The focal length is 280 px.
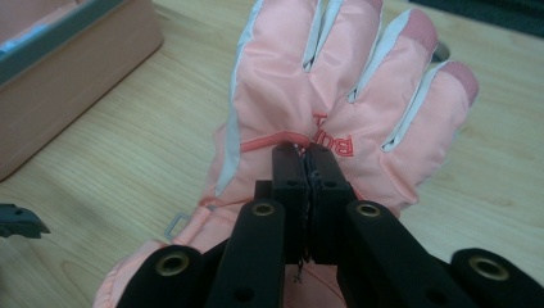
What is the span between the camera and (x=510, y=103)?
0.292 metres

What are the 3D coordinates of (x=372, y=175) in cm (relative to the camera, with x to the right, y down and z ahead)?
(4.5, 0.9, 12.3)

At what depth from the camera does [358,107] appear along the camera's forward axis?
0.131 m

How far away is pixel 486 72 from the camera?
0.315 m

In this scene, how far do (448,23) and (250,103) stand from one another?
370mm

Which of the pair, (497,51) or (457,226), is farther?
(497,51)

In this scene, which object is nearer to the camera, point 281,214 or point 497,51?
point 281,214

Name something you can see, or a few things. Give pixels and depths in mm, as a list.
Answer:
- top pink glove [334,96]: 125 mm

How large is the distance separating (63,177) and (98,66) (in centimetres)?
11.3

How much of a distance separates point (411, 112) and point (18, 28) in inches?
18.26

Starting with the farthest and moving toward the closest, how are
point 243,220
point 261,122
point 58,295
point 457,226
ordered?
point 457,226, point 58,295, point 261,122, point 243,220

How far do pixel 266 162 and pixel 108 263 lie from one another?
6.88 inches

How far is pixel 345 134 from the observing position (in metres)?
0.131

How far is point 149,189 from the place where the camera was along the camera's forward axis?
0.245 metres

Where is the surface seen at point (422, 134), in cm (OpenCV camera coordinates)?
(6.7, -0.9, 12.3)

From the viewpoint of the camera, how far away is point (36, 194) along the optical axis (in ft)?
0.799

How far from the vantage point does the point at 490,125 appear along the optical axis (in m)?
0.277

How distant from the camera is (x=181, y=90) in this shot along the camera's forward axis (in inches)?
12.00
